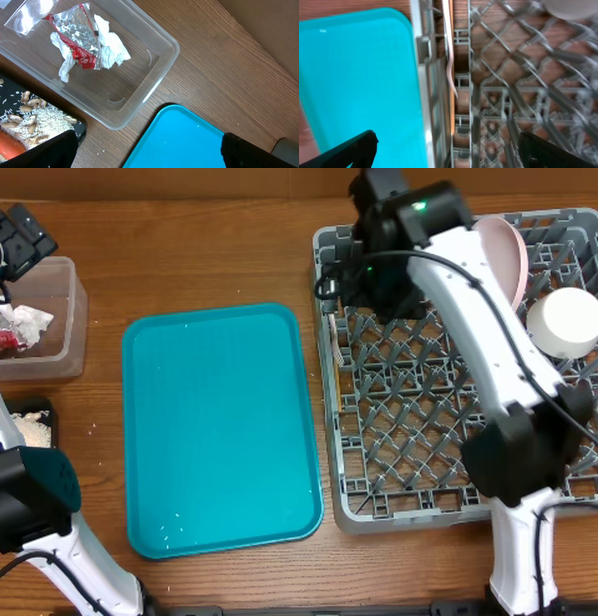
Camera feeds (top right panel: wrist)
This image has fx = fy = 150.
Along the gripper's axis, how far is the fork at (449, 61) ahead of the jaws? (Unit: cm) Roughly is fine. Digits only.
15
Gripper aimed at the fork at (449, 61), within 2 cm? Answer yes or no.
yes
